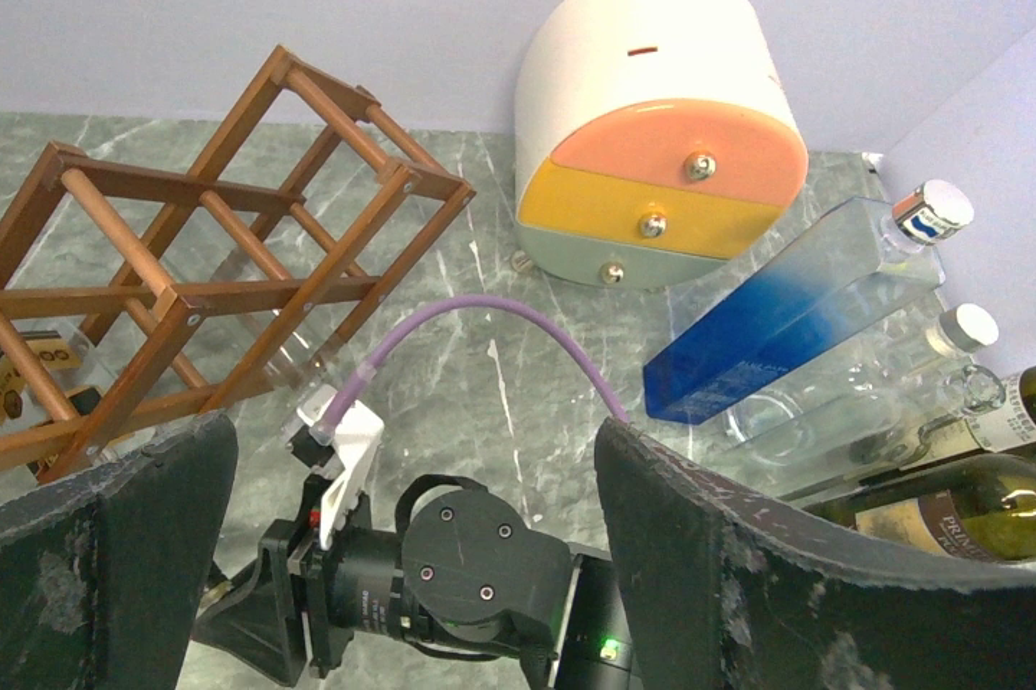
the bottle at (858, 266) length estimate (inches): 12.1
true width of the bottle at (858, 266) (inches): 3.1
